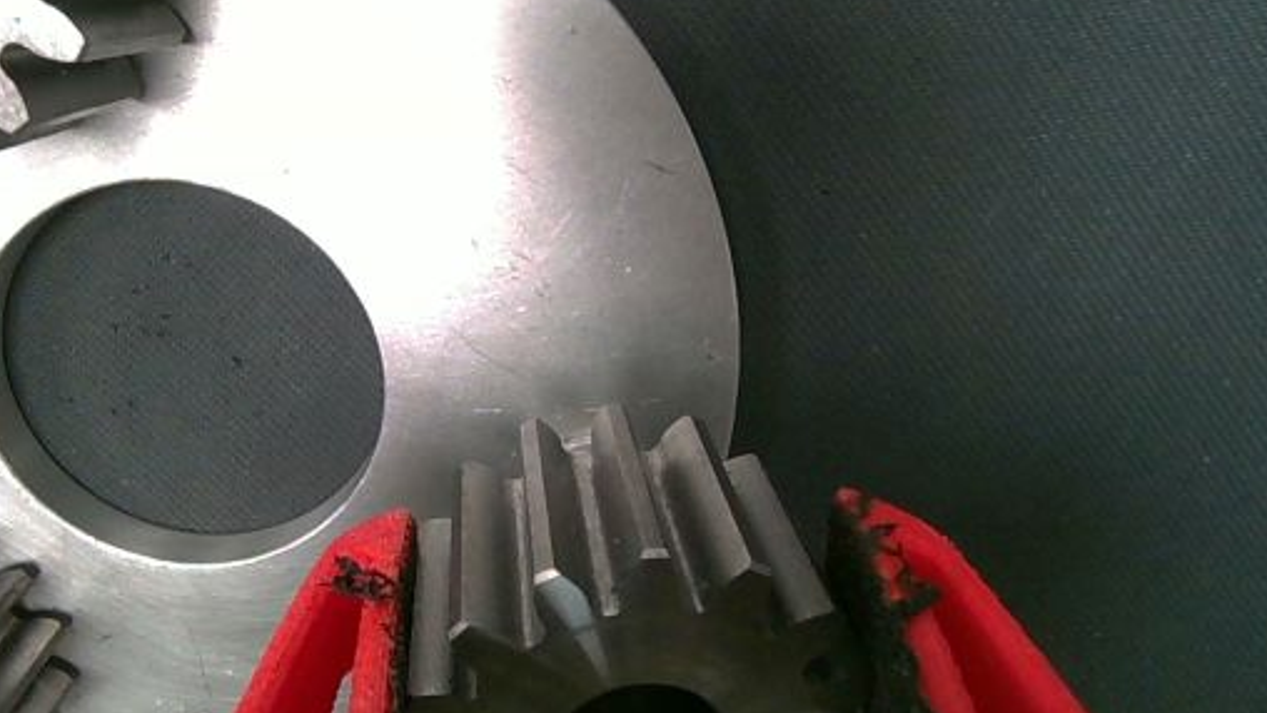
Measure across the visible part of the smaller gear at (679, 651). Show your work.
Physical span ~ 3.8 cm
Edge pixels: (412, 651), (856, 651)
Span in pixels = 856 - 412 = 444 px
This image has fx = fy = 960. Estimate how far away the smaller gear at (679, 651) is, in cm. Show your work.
Distance from the camera = focal length * physical span / span in pixels = 960 * 3.8 / 444 = 8.2 cm
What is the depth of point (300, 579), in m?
0.12
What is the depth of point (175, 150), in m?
0.11
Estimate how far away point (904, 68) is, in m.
0.12
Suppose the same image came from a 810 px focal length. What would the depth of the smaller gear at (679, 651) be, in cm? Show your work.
Distance from the camera = focal length * physical span / span in pixels = 810 * 3.8 / 444 = 6.9 cm
